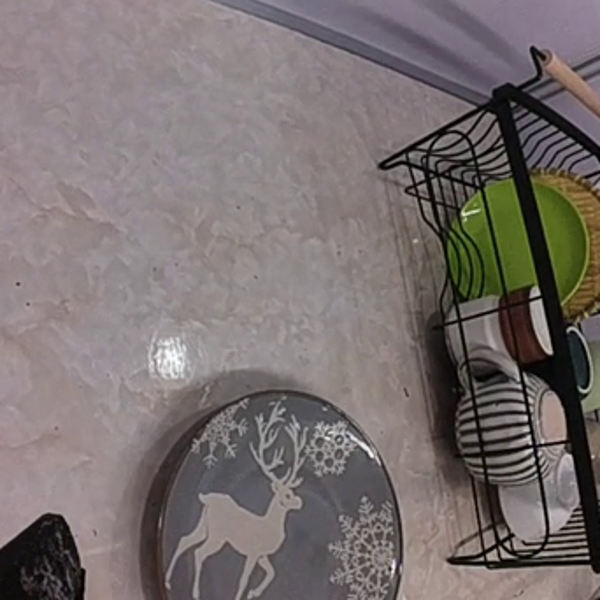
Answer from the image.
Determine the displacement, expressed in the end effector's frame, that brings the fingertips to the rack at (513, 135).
Right: 5.9 inches, then down: 1.9 inches, then forward: 16.5 inches.
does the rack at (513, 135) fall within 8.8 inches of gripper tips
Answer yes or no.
No.
